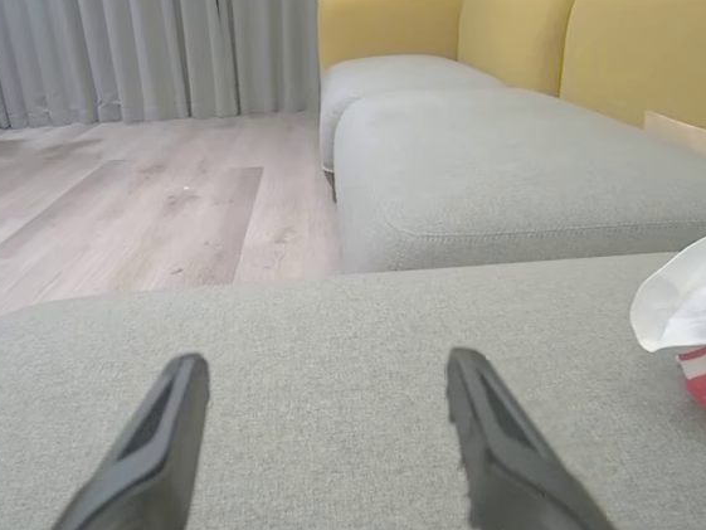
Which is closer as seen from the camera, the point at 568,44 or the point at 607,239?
the point at 607,239

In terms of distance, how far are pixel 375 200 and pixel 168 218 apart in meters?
1.218

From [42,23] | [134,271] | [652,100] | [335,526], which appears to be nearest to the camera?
[335,526]

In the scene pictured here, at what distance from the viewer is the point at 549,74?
1.792m

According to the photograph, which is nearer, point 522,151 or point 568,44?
point 522,151

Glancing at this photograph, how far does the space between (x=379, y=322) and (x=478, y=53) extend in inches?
89.72

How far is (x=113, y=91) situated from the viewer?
3.761 meters

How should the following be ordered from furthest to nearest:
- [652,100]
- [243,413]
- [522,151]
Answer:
[652,100] → [522,151] → [243,413]

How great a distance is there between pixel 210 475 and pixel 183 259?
4.461ft

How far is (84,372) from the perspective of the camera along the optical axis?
0.387 m

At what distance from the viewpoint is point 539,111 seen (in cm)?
127.5

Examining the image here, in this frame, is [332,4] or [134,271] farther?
[332,4]

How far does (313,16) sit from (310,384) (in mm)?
3706

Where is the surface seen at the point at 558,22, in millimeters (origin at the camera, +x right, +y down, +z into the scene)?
(551, -654, 1733)

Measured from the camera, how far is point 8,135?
352.0 cm

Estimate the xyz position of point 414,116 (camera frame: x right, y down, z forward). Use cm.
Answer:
(12.4, -30.1, 128.8)

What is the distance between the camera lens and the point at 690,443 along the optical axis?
29.3 cm

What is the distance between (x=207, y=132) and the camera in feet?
10.926

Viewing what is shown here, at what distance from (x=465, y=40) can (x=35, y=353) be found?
2.604 m

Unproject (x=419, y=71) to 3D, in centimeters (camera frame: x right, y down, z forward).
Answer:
(22.1, -65.0, 214.1)

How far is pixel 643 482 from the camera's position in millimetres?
272

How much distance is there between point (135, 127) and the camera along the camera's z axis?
11.802 feet

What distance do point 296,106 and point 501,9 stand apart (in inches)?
75.69
